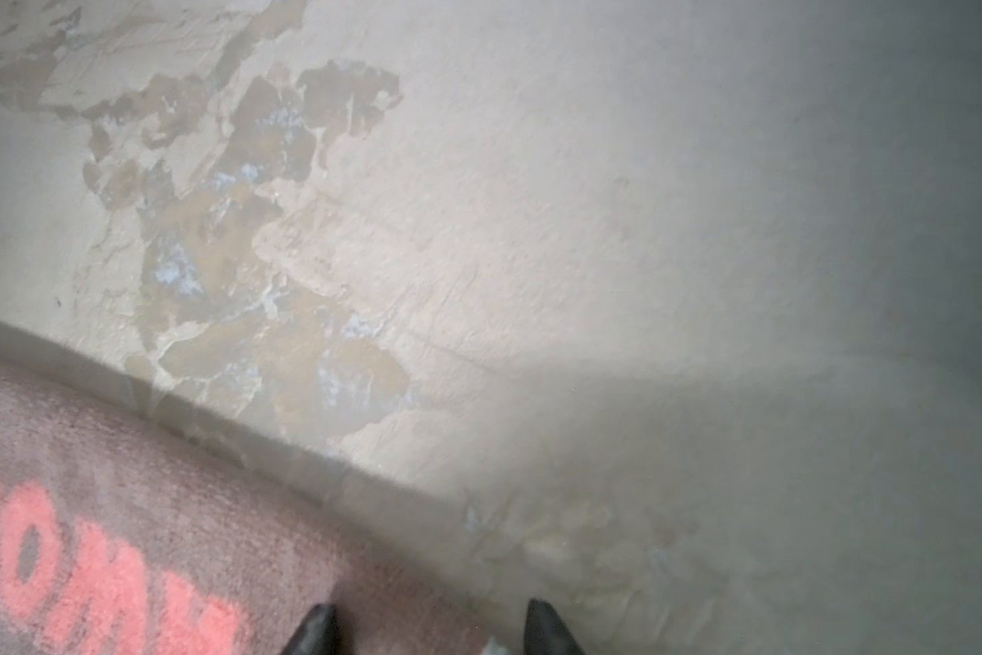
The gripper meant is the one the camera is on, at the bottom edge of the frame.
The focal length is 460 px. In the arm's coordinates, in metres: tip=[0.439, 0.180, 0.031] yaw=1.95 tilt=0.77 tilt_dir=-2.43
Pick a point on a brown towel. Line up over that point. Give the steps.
Brown towel: at (33, 608)
Going straight down, the gripper lands at: (425, 636)
Error right in the image: about -0.121 m
Error up in the image: about -0.003 m
Image right, in the arm's axes = (cos(yaw), sin(yaw)) = (cos(1.95), sin(1.95)) = (-0.370, 0.929)
Image up, in the arm's axes = (-sin(yaw), cos(yaw)) = (-0.929, -0.370)
Move = error right * image right + error up * image up = -0.121 * (-0.370, 0.929) + (-0.003) * (-0.929, -0.370) = (0.048, -0.111) m
Target = tip + move = (0.439, 0.180) + (0.048, -0.111) = (0.487, 0.069) m
Distance to move = sqrt(0.048^2 + (-0.111)^2) = 0.121 m
Lined up before moving (within 0.02 m)? 0.121 >= 0.02, so no
